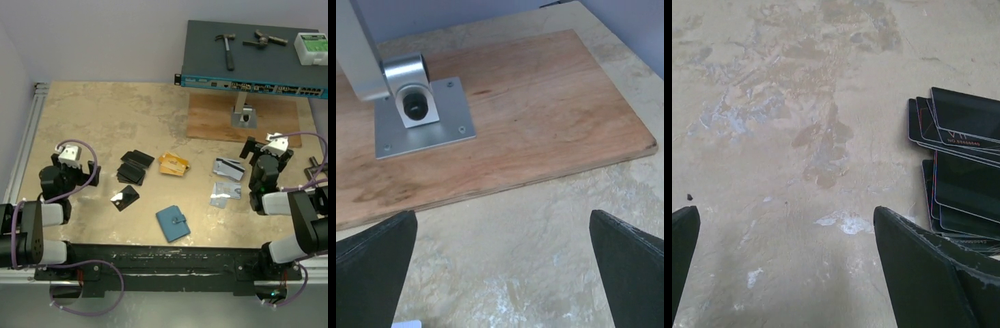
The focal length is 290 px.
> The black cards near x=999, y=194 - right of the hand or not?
yes
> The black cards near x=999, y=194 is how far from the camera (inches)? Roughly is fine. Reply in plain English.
Along the camera's viewing axis, the black cards near x=999, y=194 is 8 in out.
